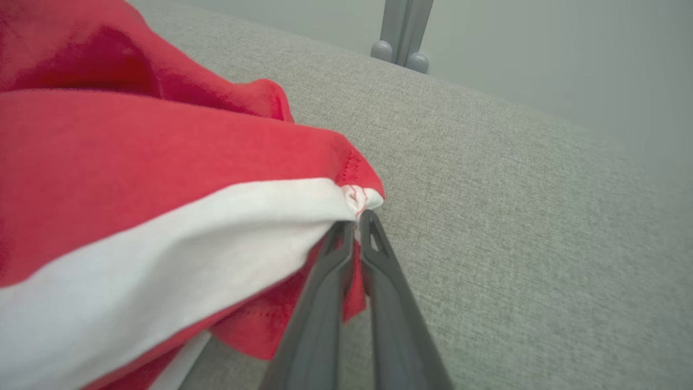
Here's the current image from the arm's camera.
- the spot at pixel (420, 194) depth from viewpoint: 5.6 inches
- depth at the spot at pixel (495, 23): 15.6 inches
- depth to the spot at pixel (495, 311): 4.4 inches
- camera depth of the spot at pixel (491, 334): 4.2 inches
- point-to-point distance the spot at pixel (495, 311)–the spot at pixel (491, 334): 0.4 inches
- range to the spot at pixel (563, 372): 4.0 inches
